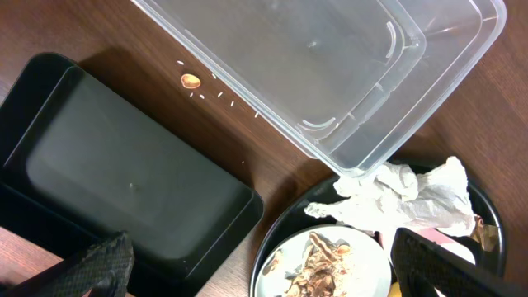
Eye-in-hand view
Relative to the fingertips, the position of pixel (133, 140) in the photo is higher.
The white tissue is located 275 mm from the end effector's fingertips.
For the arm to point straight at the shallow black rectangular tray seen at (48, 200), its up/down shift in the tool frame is 121 mm down.
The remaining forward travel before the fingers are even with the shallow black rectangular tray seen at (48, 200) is 182 mm.
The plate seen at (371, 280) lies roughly 344 mm from the fingertips.
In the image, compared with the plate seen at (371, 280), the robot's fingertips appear higher.
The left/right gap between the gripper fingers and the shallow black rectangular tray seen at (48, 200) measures 256 mm to the left.
